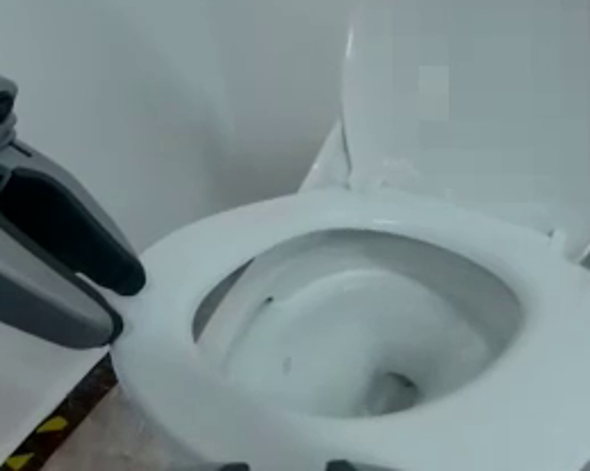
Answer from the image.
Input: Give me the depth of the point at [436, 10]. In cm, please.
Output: 37.3cm
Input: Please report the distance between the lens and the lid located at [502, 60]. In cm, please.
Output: 35.2cm
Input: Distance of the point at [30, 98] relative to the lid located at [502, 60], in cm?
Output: 75.7cm
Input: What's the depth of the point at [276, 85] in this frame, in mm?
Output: 880mm
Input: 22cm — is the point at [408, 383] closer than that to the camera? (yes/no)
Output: no
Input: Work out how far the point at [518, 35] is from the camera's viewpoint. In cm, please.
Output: 33.0cm
